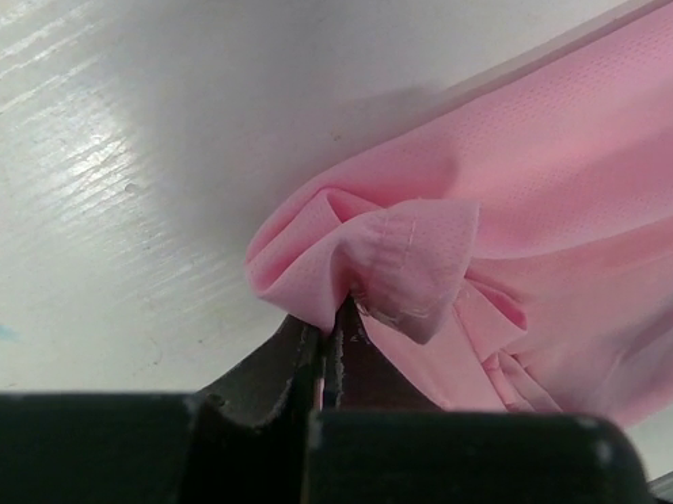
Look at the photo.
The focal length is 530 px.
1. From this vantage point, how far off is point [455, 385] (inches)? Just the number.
7.5
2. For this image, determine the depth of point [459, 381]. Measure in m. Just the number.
0.189
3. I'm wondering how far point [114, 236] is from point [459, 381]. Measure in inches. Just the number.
4.9
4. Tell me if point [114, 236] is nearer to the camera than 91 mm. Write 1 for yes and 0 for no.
0
